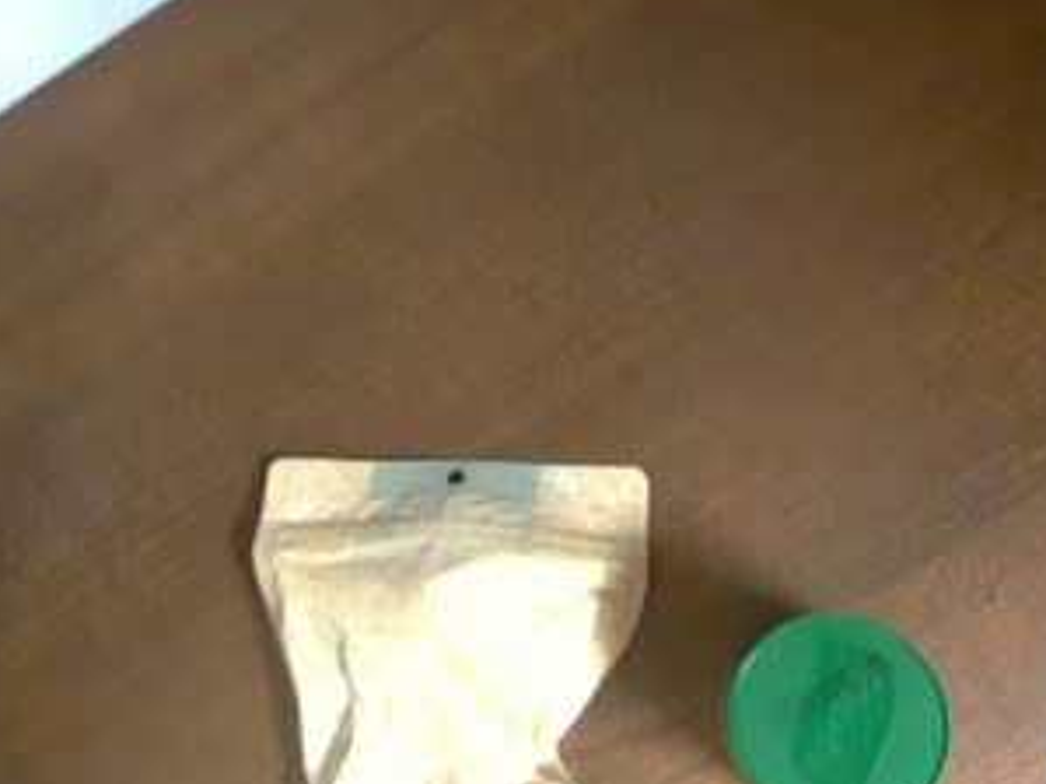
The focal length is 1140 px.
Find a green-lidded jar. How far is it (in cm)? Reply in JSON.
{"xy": [837, 719], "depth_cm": 34.7}
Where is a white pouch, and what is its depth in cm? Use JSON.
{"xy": [460, 761], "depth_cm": 40.5}
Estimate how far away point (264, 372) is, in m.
0.506
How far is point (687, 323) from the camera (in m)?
0.477
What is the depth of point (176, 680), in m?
0.474
